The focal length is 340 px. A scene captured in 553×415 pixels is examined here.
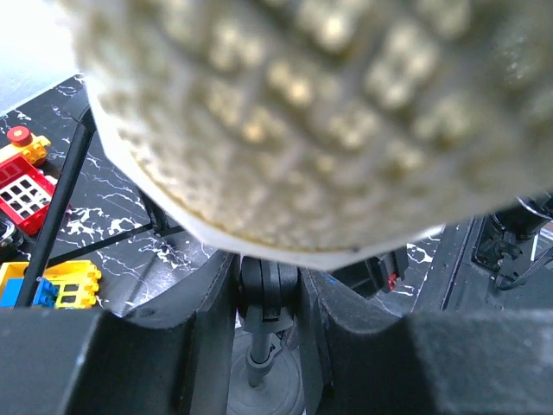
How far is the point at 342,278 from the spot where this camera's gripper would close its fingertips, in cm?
10.9

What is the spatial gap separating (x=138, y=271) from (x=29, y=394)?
42.4 cm

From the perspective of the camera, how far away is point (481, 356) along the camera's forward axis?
0.031m

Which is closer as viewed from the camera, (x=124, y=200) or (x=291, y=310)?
(x=291, y=310)

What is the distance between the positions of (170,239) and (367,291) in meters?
0.290

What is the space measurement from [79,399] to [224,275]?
74 mm

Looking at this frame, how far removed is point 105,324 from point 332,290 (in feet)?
0.224

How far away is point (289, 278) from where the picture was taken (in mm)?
101

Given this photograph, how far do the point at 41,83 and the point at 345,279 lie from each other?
0.650 metres

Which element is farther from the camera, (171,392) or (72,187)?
(72,187)

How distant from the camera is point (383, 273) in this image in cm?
22.4

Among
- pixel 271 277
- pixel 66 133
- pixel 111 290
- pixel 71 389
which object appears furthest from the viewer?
pixel 66 133

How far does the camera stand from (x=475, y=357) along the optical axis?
0.031 metres

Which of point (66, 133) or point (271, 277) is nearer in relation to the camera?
point (271, 277)

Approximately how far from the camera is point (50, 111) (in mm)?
576

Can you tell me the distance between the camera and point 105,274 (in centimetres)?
41.7

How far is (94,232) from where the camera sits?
0.450m

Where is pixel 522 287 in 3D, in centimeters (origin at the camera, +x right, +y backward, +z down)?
(33.7, -44.6, 10.3)

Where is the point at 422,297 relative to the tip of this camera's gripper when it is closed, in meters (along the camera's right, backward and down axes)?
(0.196, -0.281, 0.094)

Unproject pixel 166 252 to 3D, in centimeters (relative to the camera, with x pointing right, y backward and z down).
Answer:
(-13.5, -44.0, 5.5)

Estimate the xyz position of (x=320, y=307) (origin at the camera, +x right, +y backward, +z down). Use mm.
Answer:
(12, -81, 23)

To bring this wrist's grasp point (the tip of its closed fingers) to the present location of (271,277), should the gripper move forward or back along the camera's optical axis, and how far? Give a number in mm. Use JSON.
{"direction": "back", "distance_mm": 33}

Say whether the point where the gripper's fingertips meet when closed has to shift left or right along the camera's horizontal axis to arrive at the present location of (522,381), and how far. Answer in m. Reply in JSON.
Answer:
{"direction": "right", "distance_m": 0.024}

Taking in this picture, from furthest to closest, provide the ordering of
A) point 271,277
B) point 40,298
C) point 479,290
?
point 479,290
point 40,298
point 271,277

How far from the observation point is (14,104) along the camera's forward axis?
0.575 metres

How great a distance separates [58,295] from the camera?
39.6cm

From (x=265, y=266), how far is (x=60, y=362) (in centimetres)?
9.0
